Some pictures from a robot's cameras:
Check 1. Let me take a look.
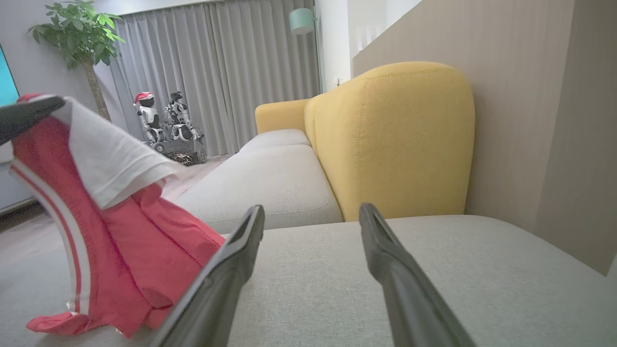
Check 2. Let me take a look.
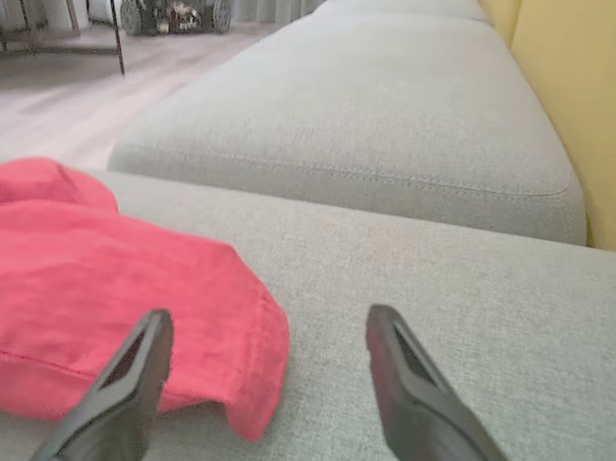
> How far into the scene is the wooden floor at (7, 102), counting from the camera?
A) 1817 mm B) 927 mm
A
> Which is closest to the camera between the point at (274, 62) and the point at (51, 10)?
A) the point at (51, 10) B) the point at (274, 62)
B
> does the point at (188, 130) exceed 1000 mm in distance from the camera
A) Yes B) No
B
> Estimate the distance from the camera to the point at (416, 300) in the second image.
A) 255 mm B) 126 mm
A
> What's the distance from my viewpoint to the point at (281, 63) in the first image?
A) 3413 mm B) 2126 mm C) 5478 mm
A
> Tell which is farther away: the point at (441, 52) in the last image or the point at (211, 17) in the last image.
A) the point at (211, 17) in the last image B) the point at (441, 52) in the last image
A
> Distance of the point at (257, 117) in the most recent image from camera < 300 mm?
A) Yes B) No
B
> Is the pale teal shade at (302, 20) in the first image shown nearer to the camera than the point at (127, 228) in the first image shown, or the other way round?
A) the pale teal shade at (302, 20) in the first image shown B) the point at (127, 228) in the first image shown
B
